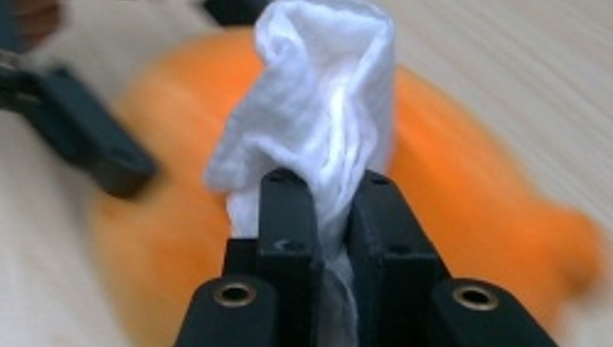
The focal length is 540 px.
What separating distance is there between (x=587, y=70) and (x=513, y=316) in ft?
1.022

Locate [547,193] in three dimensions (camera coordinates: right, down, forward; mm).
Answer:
(116, 9, 265)

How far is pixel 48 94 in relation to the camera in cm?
13.0

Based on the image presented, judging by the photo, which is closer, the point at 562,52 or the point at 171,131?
the point at 171,131

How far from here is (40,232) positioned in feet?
0.717

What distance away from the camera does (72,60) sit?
0.288 metres

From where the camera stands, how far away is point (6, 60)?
0.127 metres

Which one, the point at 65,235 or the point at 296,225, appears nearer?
the point at 296,225

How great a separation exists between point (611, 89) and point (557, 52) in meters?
0.038

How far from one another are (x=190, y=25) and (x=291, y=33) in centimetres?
23.4

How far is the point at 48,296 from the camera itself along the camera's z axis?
0.661 ft

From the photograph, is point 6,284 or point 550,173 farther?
point 550,173

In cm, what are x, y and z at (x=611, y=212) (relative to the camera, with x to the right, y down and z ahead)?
(14.4, 1.9, 26.2)

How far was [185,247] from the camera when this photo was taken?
0.109m

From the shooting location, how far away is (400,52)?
0.321 m

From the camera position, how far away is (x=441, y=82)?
309 mm

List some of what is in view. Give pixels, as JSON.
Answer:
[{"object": "white wipe", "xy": [316, 97]}]

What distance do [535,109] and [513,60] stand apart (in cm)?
4.2
